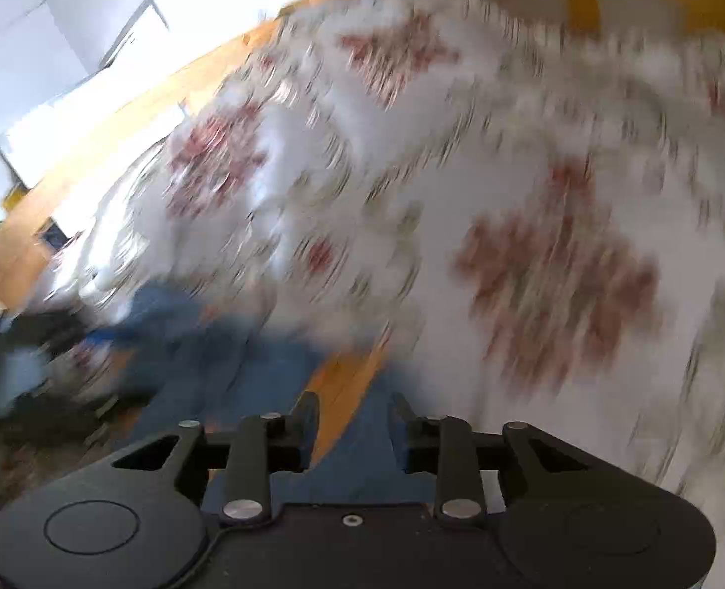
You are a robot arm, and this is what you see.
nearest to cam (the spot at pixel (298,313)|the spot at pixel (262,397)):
The spot at pixel (262,397).
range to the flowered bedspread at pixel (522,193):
28.4 cm.
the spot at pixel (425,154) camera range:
34.2 cm.
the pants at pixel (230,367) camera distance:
27.3 cm.
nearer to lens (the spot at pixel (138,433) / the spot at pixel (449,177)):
The spot at pixel (138,433).
